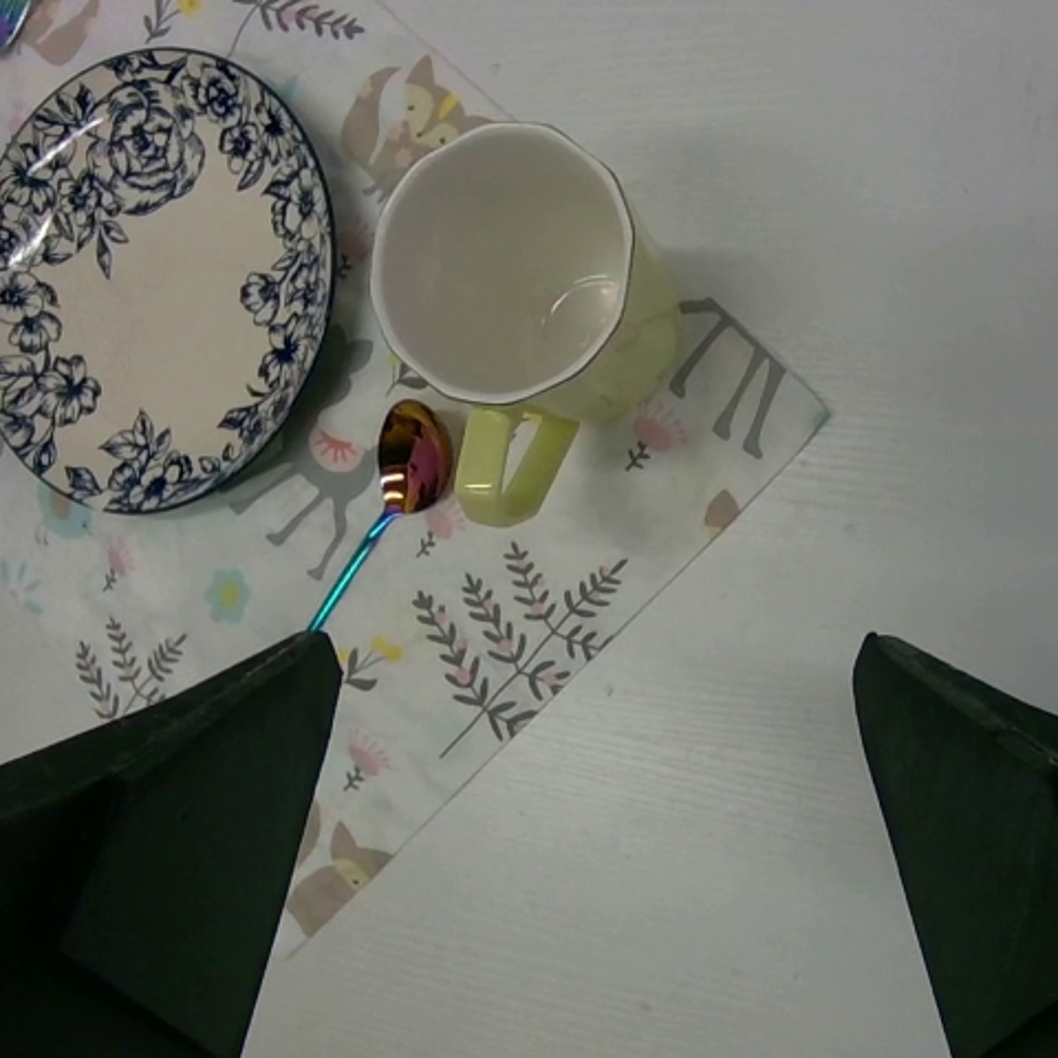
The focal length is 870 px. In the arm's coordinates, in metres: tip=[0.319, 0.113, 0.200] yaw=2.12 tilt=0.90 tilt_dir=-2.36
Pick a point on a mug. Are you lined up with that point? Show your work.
Mug: pixel (525, 298)
Where the gripper would land if lowered straight down: (744, 581)
Error right in the image ≈ -0.073 m
Error up in the image ≈ 0.105 m
Image right, in the arm's axes = (cos(yaw), sin(yaw)) = (cos(2.12), sin(2.12)) = (-0.522, 0.853)
Image up, in the arm's axes = (-sin(yaw), cos(yaw)) = (-0.853, -0.522)
Move = error right * image right + error up * image up = -0.073 * (-0.522, 0.853) + 0.105 * (-0.853, -0.522) = (-0.051, -0.117) m
Goal = tip + move = (0.319, 0.113) + (-0.051, -0.117) = (0.268, -0.004) m
Length of the move = sqrt((-0.051)^2 + (-0.117)^2) = 0.128 m
Lined up (within 0.02 m)? 0.128 >= 0.02, so no
